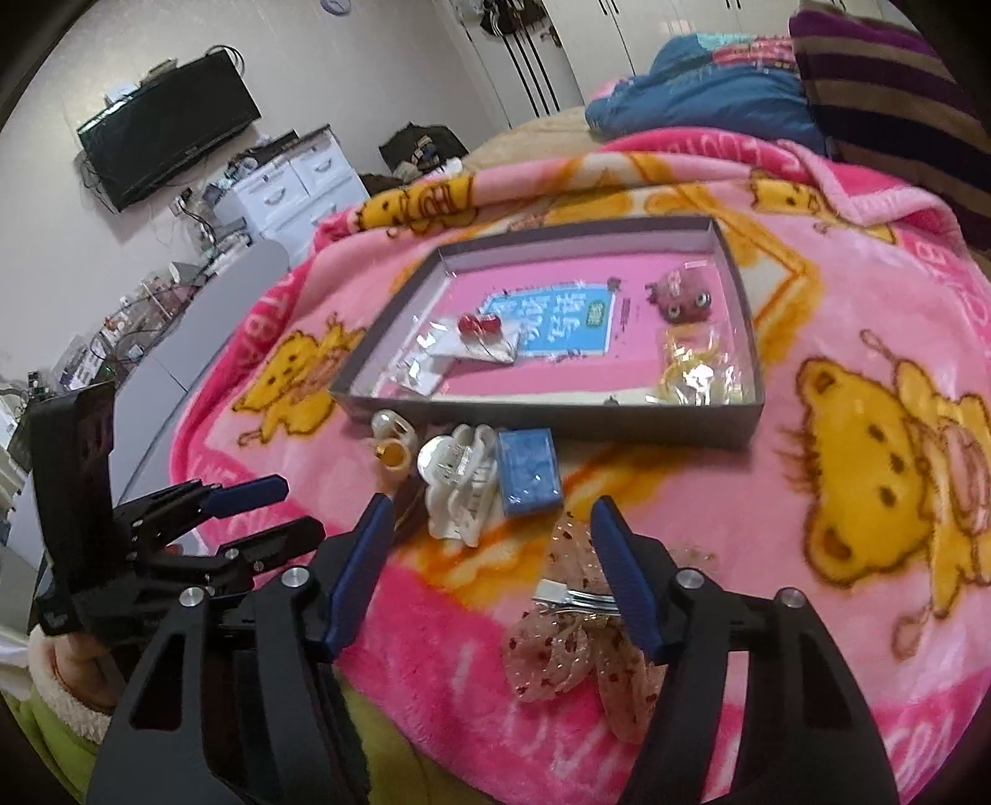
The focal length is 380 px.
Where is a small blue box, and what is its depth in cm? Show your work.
Pixel: (528, 459)
Endpoints: (524, 430), (534, 511)
Apparent span = √((534 - 524)² + (511 - 430)²) = 82 px
Actual span ≈ 4.4 cm
Distance from the camera = focal length × actual span / apparent span = 380 × 4.4 / 82 = 20.4 cm
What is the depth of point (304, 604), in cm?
6.8
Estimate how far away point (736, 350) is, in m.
0.21
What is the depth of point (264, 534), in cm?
14.4
